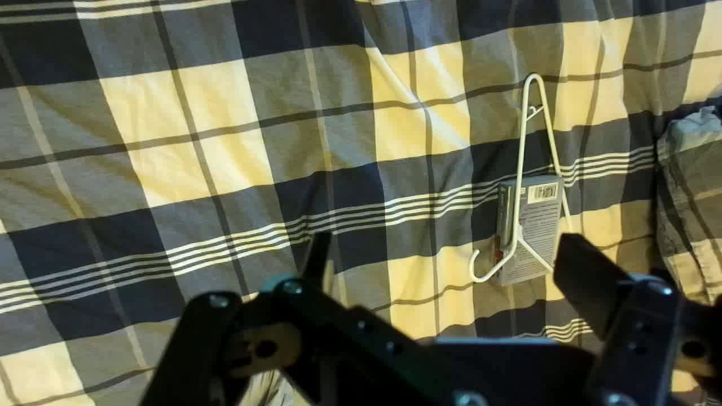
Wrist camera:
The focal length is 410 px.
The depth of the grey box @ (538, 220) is 0.663 m.
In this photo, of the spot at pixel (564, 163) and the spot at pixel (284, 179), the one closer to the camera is the spot at pixel (284, 179).
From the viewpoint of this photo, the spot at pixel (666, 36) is 0.631 m away.
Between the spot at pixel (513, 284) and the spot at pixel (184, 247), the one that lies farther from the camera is the spot at pixel (513, 284).
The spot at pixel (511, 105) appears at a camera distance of 0.601 m.
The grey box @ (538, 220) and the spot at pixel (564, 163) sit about 0.098 m from each other.
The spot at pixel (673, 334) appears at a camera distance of 0.089 m.
